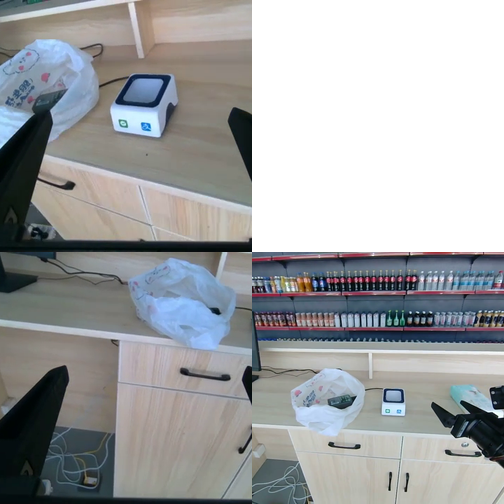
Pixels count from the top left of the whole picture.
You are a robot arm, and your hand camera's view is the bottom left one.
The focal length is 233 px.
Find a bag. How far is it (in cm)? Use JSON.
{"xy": [183, 300], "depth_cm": 47.5}
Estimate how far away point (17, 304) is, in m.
0.62
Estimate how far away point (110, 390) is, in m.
1.24
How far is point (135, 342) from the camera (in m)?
0.54
